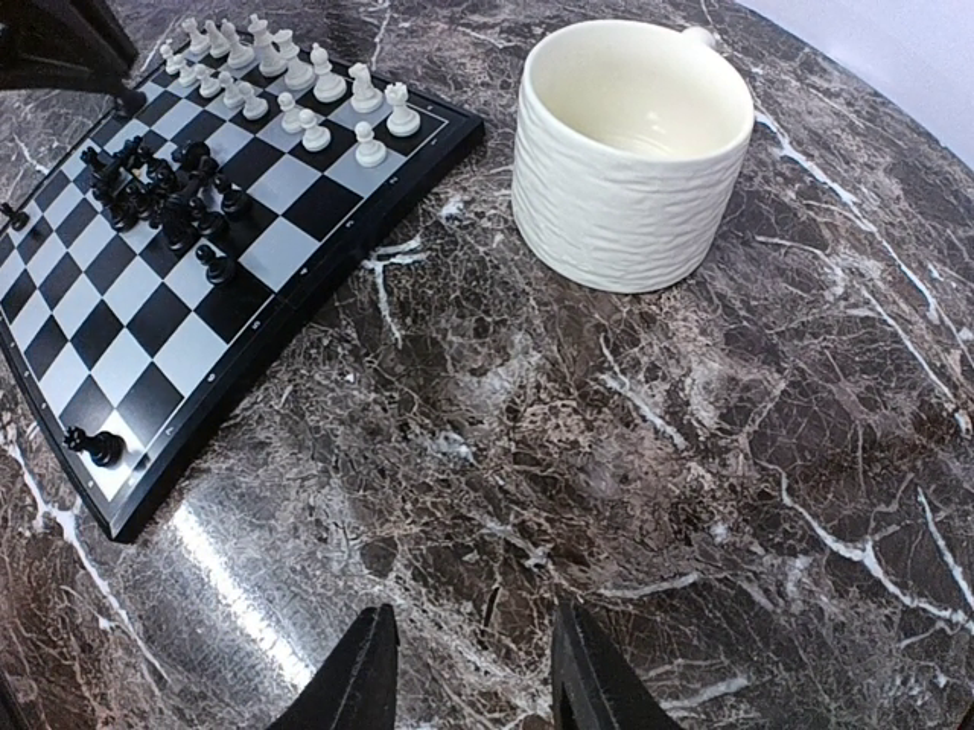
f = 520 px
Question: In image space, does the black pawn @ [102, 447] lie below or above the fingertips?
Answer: above

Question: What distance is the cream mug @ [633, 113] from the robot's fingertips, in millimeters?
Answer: 220mm

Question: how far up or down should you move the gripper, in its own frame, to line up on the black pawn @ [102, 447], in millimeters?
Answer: down: 32mm

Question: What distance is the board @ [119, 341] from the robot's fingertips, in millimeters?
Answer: 236mm

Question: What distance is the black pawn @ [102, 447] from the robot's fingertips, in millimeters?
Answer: 201mm

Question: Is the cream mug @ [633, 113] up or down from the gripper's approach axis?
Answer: up

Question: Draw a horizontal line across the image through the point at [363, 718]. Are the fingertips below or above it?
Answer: above

